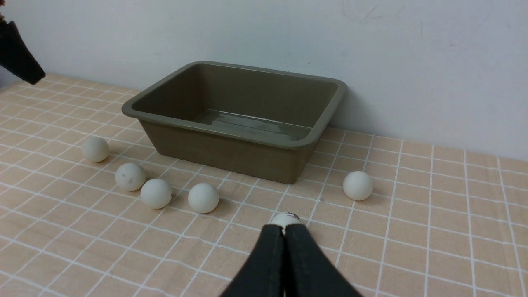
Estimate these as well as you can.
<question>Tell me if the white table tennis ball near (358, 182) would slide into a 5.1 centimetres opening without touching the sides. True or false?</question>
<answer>true</answer>
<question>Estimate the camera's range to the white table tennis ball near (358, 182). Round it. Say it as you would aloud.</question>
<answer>fifty centimetres</answer>
